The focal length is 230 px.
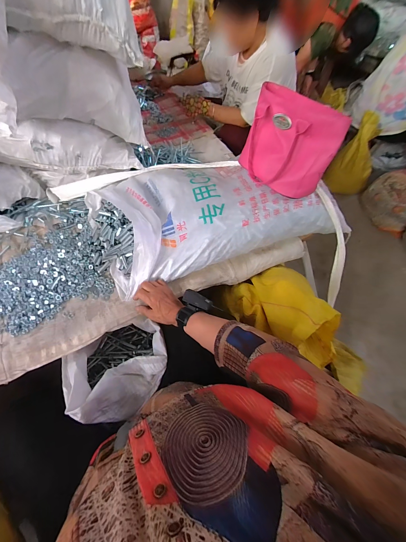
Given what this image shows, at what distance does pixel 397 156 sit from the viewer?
4.877ft

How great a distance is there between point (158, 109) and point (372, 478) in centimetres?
152.0

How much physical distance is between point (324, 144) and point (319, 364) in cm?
58.4

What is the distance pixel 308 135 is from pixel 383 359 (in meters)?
1.102

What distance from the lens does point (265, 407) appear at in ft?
0.928

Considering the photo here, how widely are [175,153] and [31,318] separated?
0.731m

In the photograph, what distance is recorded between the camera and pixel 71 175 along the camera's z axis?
0.745m

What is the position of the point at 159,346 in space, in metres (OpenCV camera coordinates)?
(-0.118, 0.204, 0.621)

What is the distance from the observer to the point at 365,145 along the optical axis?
1.163 metres

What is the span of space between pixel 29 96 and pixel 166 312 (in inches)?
24.35

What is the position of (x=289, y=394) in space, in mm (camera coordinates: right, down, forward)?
(108, 155, 288)

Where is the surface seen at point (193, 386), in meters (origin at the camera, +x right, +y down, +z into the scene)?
(-0.020, 0.243, 0.483)

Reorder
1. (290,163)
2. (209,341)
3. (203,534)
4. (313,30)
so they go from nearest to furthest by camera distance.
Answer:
1. (203,534)
2. (209,341)
3. (290,163)
4. (313,30)

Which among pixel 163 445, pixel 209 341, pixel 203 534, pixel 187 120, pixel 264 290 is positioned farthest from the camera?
pixel 187 120

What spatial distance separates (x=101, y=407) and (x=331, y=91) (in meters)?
2.781

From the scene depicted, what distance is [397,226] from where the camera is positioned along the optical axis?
1296 millimetres

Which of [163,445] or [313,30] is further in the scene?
[313,30]

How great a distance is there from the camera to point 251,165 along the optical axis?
64.2 cm

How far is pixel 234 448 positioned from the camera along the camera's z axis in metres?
0.249

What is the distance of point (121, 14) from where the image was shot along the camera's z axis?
52.3 centimetres

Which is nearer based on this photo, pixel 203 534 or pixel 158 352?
pixel 203 534

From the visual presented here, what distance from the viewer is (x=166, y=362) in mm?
609
